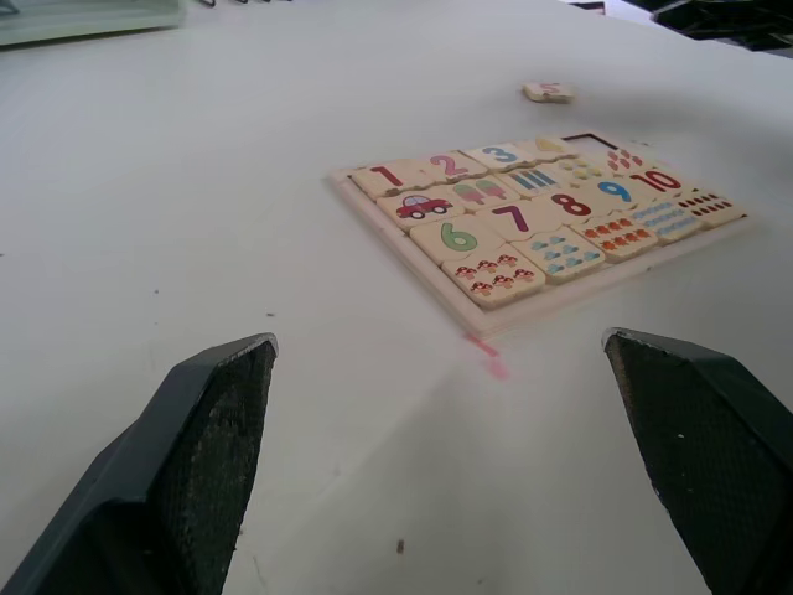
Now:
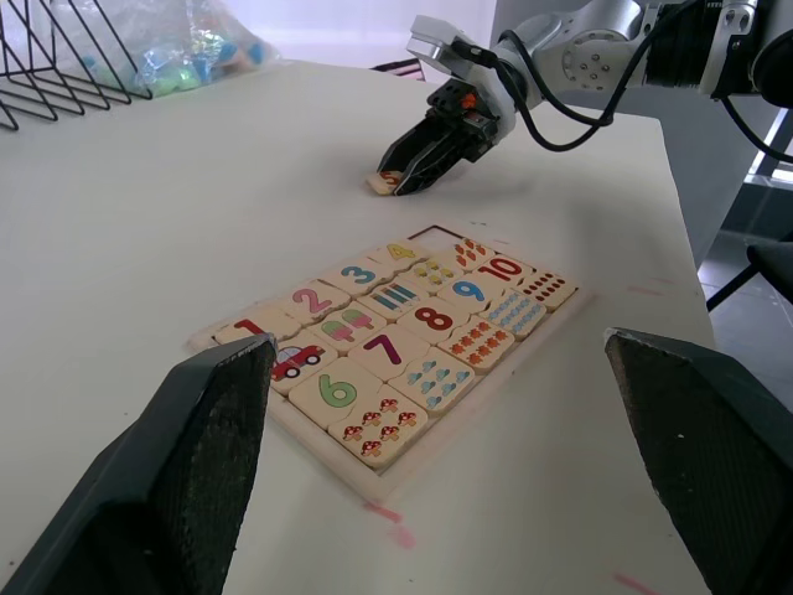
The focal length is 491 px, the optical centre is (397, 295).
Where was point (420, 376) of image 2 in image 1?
[546, 246]
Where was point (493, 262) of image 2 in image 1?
[649, 173]
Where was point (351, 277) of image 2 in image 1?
[492, 155]
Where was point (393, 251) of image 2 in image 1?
[540, 143]
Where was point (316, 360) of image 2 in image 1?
[443, 210]
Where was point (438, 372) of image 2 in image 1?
[565, 247]
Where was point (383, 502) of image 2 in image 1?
[483, 337]
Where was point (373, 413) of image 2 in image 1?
[490, 262]
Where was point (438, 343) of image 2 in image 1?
[570, 225]
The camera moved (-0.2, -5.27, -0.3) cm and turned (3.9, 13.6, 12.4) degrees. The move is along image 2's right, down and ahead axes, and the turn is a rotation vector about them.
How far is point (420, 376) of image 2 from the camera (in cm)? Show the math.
In image 1: (546, 246)
Lens distortion: small
With the camera's turn undone = (546, 246) rotated by (-3.9, -13.6, -12.4) degrees = (416, 264)
Shift in y = 264 − 376 = -112 px
Pixels from centre = 264 − 295 = -31 px
Depth = (focal length × move down − pixels from centre × move ahead) / shift = (491 × (-5.27) − (-31) × (-0.3)) / (-112) = (-2587.57 − 9.3) / (-112) = -2596.87 / (-112) = 23.2 cm
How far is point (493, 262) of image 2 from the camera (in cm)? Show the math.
In image 1: (649, 173)
Lens distortion: small
With the camera's turn undone = (649, 173) rotated by (-3.9, -13.6, -12.4) degrees = (489, 182)
Shift in y = 182 − 262 = -80 px
Pixels from centre = 182 − 295 = -113 px
Depth = (focal length × move down − pixels from centre × move ahead) / shift = (491 × (-5.27) − (-113) × (-0.3)) / (-80) = (-2587.57 − 33.9) / (-80) = -2621.47 / (-80) = 32.8 cm
